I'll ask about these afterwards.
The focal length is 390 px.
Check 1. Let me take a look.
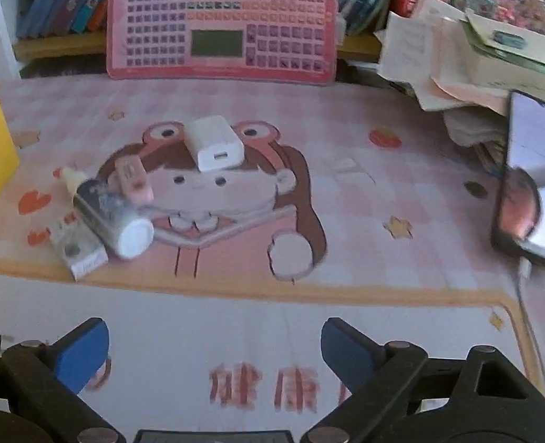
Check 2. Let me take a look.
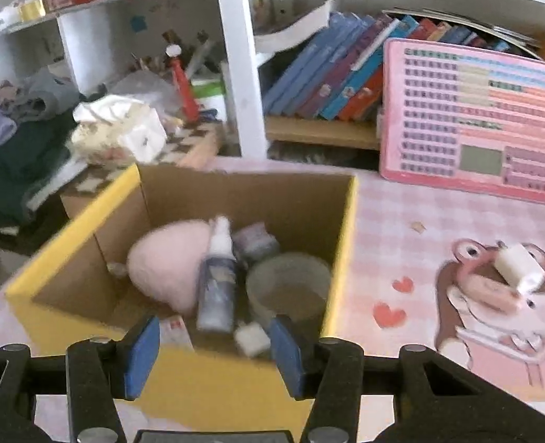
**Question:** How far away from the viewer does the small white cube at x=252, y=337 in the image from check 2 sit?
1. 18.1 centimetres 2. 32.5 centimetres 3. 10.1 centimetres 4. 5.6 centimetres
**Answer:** 2

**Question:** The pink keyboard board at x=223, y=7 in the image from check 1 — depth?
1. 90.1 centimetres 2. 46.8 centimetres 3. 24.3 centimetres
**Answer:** 2

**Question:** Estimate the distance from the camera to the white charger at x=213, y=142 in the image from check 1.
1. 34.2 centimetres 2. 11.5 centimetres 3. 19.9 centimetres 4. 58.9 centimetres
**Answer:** 1

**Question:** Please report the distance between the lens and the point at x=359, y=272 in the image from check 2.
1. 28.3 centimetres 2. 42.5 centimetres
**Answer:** 2

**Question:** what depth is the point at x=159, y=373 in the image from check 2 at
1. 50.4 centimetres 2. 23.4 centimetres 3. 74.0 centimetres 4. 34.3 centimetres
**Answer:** 2

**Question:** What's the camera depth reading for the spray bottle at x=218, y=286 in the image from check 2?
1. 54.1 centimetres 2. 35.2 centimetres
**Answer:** 2

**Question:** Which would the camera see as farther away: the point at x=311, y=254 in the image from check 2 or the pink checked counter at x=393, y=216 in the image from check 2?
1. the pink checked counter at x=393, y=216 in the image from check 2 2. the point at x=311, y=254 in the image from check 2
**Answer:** 1

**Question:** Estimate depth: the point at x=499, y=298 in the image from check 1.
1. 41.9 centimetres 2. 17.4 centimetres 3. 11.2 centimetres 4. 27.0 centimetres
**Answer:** 4

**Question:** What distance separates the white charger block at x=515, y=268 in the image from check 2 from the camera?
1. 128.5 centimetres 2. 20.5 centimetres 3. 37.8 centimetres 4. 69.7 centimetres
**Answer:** 3

